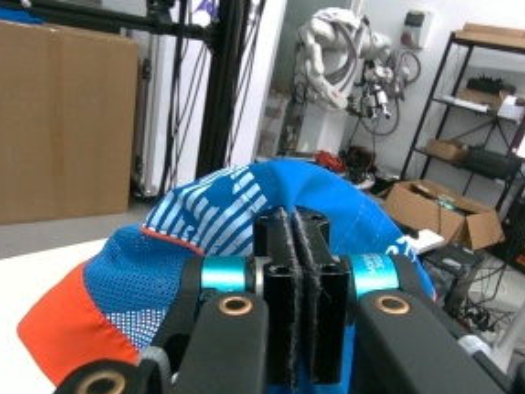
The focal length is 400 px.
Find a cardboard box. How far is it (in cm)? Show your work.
Position in the image: (42, 77)
Edge pixels: (41, 26), (41, 218)
Span in pixels = 218 − 26 = 192 px
Actual span ≈ 86.1 cm
Distance from the camera = focal length × actual span ÷ span in pixels = 400 × 86.1 ÷ 192 = 179.4 cm
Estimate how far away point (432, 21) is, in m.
3.12
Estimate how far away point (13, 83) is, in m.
1.61
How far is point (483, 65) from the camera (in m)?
2.91
